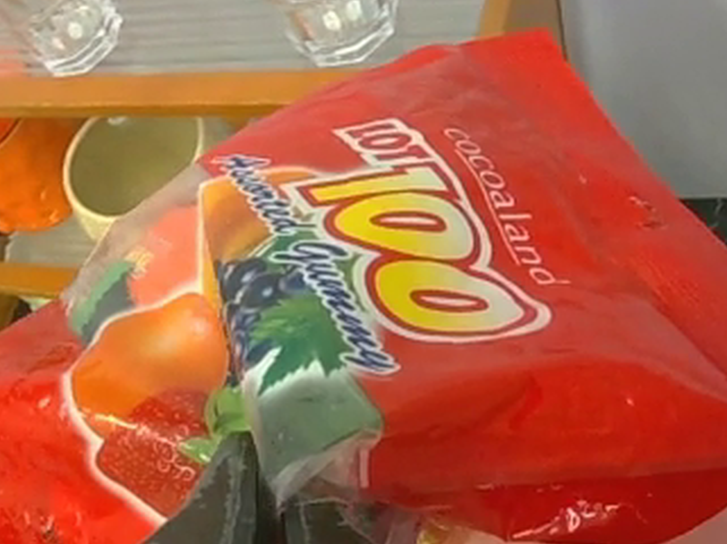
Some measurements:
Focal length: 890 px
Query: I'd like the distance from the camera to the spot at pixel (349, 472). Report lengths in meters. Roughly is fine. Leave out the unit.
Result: 0.12
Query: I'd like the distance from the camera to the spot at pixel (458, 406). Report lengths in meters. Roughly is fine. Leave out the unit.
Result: 0.13
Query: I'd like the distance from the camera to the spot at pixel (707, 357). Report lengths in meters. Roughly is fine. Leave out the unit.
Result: 0.15
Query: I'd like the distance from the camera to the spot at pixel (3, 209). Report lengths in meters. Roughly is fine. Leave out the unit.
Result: 0.55
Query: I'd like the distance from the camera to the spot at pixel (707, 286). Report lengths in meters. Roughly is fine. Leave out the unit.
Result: 0.16
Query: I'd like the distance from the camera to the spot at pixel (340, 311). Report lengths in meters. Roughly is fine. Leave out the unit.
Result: 0.14
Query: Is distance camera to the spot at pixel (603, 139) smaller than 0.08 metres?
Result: nope
